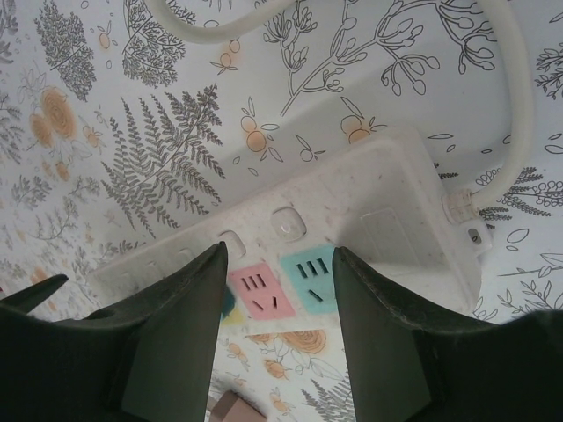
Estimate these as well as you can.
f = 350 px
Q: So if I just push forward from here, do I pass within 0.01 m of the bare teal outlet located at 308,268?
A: No.
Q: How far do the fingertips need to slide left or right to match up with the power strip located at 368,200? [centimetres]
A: My estimate is 3.4 cm right.
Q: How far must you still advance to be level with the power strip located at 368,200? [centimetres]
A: 0.6 cm along the approach axis.
